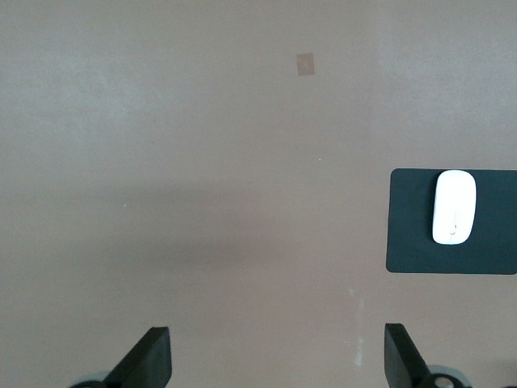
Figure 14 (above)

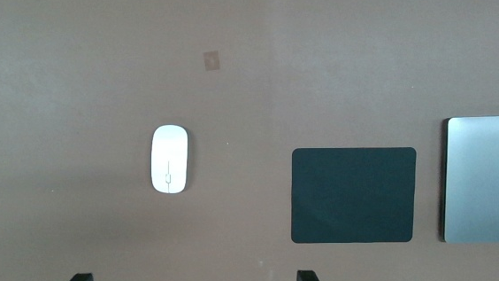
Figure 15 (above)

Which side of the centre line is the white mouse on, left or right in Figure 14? Right.
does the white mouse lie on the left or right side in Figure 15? Left.
